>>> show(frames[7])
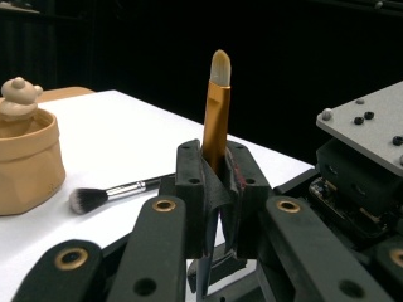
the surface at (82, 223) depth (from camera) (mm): 241
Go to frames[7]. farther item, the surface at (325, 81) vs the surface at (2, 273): surface at (325, 81)
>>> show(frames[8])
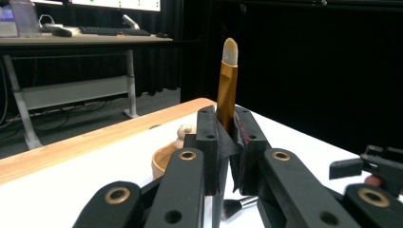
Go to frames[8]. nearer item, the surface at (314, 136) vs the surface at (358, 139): surface at (358, 139)
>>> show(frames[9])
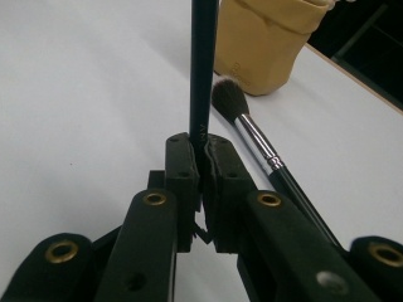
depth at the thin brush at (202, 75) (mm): 74
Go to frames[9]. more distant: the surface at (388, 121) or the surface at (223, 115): surface at (388, 121)
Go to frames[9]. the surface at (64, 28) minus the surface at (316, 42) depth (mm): -1360
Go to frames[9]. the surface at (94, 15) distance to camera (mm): 222
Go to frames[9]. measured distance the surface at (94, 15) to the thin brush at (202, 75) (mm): 197
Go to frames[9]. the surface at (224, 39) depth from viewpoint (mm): 219
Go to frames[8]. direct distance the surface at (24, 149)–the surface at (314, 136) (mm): 1866
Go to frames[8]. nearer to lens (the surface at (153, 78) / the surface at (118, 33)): surface at (118, 33)
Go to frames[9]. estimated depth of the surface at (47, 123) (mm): 136
